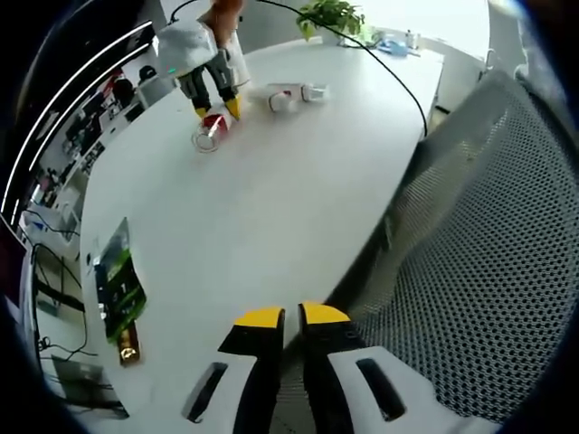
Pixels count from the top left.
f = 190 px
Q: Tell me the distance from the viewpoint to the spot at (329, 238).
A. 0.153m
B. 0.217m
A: A
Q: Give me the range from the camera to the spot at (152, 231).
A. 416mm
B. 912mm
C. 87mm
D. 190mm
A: D
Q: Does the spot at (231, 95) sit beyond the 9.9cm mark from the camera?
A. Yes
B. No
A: A
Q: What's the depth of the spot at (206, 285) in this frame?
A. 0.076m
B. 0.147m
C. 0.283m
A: B
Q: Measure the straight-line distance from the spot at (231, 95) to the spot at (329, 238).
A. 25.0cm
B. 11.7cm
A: A
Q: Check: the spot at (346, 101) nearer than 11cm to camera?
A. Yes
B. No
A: B
